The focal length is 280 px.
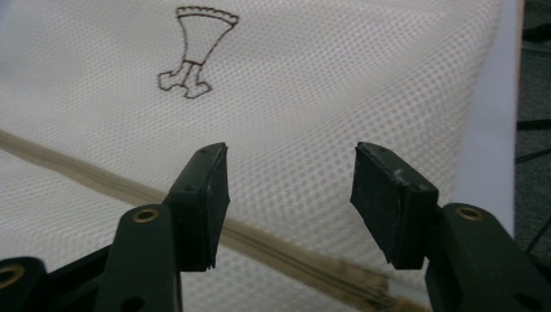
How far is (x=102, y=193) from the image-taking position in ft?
0.600

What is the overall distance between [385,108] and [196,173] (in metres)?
0.125

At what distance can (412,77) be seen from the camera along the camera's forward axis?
169 millimetres

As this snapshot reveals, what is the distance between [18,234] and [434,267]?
22.0 centimetres

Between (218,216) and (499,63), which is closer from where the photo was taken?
(218,216)

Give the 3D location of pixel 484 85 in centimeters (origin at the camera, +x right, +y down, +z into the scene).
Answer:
(14.5, -4.9, 19.5)

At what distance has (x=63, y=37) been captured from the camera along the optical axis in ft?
0.773

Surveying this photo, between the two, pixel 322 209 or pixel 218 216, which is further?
pixel 322 209

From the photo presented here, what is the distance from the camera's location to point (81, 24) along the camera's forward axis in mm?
235

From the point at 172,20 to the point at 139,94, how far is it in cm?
6.3

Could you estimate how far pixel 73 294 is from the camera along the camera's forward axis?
0.201 feet

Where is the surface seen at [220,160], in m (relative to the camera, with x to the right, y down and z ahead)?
(-0.018, 0.002, 0.091)

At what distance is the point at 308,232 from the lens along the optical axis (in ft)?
0.446

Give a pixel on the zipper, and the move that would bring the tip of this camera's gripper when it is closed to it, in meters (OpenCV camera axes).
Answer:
(280, 251), offset (-0.006, 0.039, 0.023)

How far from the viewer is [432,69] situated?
0.167 metres

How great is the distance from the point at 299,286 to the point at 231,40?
0.560 ft

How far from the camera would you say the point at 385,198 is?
8.1 centimetres

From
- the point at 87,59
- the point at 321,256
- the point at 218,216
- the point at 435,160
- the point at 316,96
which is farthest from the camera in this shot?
the point at 87,59

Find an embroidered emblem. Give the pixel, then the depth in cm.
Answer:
(196,48), 21.4 cm
